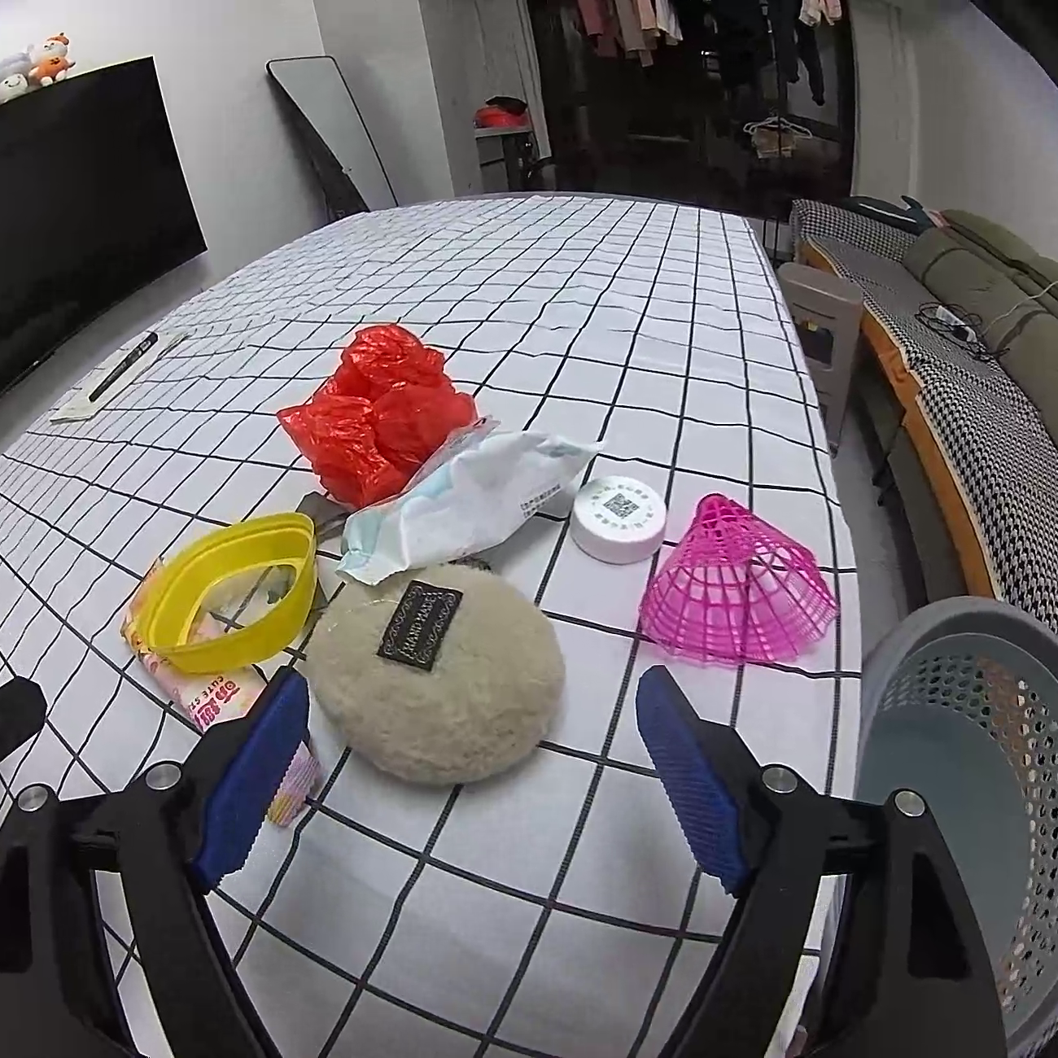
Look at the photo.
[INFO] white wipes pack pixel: <470, 504>
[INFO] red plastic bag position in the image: <381, 411>
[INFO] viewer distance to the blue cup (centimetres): Not in the image.
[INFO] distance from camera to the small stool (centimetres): 107.5
